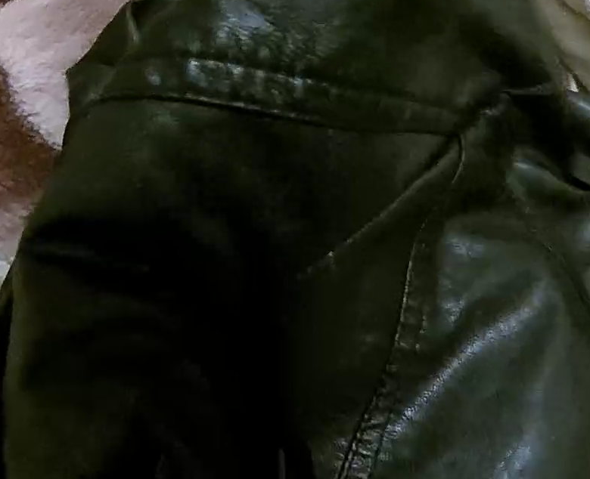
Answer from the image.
Question: Tell me the distance from the camera to pixel column 458, row 405.
[1] 3.5 centimeters
[2] 14.7 centimeters
[3] 7.2 centimeters
Answer: 2

Question: Give me the depth of pixel column 33, row 10.
[1] 9.2 centimeters
[2] 15.3 centimeters
[3] 25.4 centimeters
[4] 42.2 centimeters
Answer: 2

Question: Looking at this photo, what's the depth of pixel column 383, row 475?
[1] 13.0 centimeters
[2] 6.5 centimeters
[3] 26.1 centimeters
[4] 52.4 centimeters
Answer: 1

Question: From where this photo was taken, how far away is pixel column 87, row 468?
[1] 8.1 centimeters
[2] 3.6 centimeters
[3] 5.4 centimeters
Answer: 1

Question: depth of pixel column 28, row 450
[1] 8.1 centimeters
[2] 14.4 centimeters
Answer: 1

